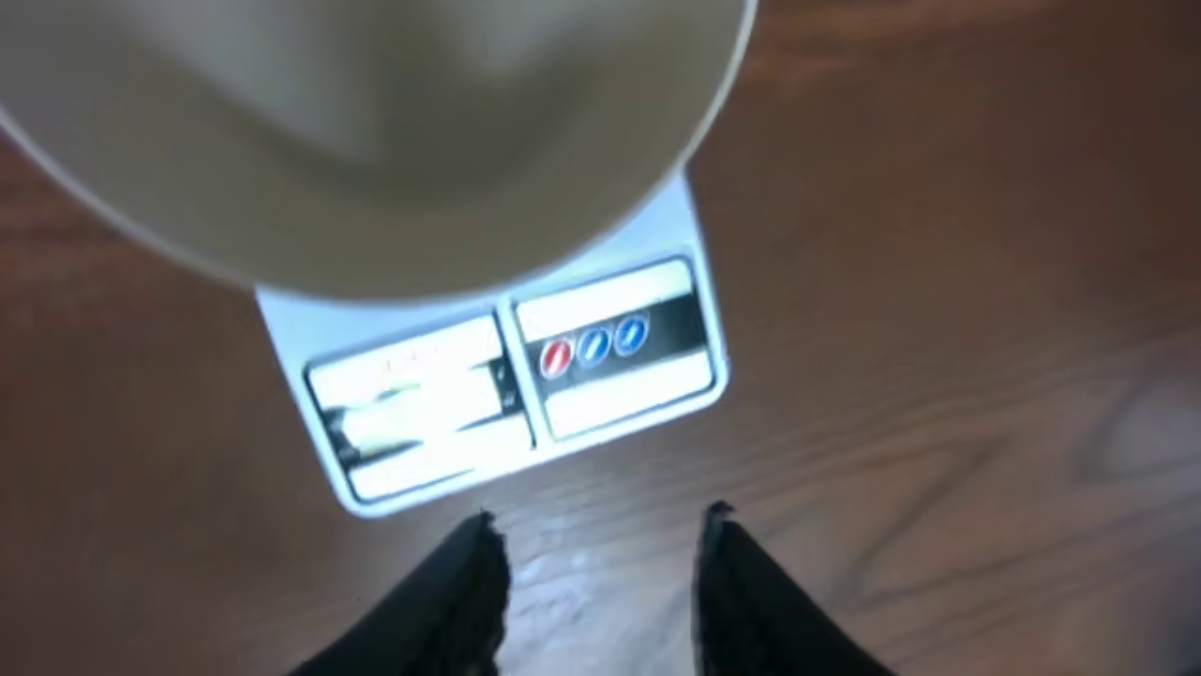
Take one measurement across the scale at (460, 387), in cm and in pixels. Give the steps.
True size ≈ 15.2 cm
Opposite edges: (298, 408), (713, 297)
Size in pixels = √((713 − 298)² + (408 − 297)²) = 430 px
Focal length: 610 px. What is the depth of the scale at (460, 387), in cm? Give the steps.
Depth = focal length × true size / size in pixels = 610 × 15.2 / 430 = 21.6 cm
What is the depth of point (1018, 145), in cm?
26.9
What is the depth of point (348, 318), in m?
0.204
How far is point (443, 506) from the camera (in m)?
0.238
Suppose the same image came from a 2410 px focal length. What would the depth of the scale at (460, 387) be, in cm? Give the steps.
Depth = focal length × true size / size in pixels = 2410 × 15.2 / 430 = 85.2 cm
